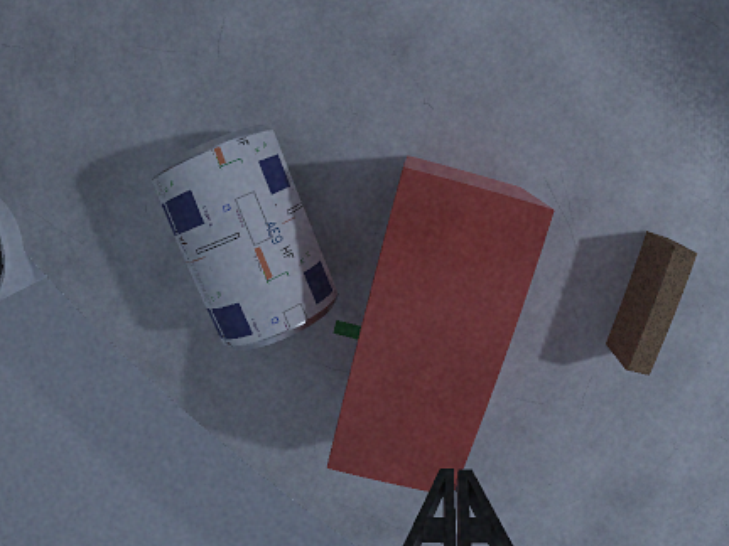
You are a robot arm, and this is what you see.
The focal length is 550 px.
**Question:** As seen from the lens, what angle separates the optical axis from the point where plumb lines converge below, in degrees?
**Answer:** 17

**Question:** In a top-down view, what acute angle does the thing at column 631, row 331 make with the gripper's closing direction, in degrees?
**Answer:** 77

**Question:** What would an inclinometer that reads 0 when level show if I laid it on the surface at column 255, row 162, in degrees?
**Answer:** 53

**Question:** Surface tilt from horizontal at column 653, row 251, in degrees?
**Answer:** 90

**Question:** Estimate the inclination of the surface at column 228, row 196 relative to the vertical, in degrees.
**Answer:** 69

